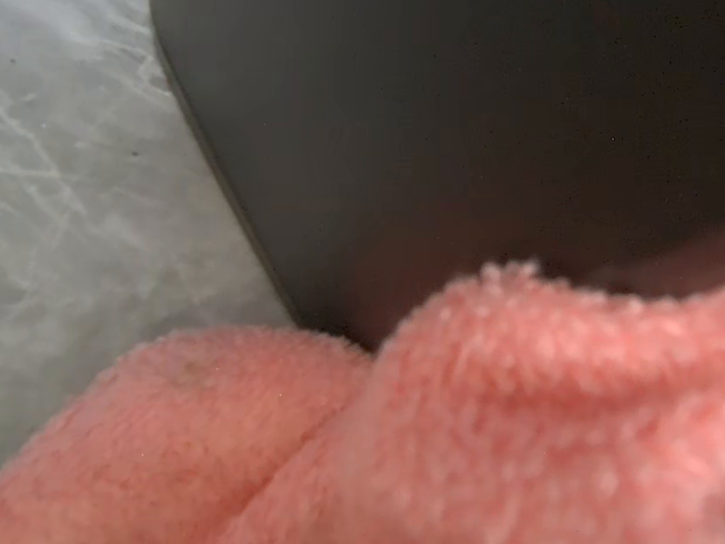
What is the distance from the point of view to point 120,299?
12.8 cm

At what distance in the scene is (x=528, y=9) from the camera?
5.0cm

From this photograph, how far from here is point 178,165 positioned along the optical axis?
134 mm

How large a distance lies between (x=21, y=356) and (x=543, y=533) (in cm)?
10.4

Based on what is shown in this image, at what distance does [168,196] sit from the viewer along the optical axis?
133 millimetres

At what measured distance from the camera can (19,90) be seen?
0.13 metres

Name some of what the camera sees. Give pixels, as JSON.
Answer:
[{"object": "cloth", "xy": [591, 507]}, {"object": "dark machine wall", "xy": [591, 10]}]

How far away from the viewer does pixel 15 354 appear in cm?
12.4

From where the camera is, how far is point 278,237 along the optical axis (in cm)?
12.1

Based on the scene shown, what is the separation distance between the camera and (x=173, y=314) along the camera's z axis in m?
0.13

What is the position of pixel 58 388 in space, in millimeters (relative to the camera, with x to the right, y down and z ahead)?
(-52, 19, 124)

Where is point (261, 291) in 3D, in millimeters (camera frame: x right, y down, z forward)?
(-20, 4, 134)

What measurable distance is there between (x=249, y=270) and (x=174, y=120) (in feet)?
0.11
